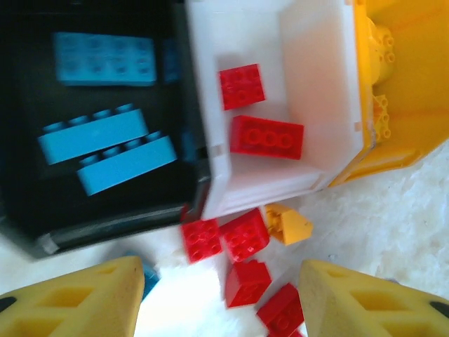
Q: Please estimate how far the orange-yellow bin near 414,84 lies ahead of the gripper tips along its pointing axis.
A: 216 millimeters.
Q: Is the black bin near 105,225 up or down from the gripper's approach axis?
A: The gripper should go down.
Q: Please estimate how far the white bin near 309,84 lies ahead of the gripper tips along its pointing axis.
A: 177 millimeters.
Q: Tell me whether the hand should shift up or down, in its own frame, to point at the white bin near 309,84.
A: Go up.
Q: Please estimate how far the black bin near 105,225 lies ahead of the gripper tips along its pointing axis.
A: 80 millimeters.
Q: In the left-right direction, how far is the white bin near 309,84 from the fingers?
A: Close to 75 millimeters right.
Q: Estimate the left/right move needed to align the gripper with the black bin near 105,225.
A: From here, 78 millimeters left.
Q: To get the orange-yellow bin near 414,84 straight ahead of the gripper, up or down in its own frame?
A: It's up.
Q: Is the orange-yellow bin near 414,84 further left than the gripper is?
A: Nope
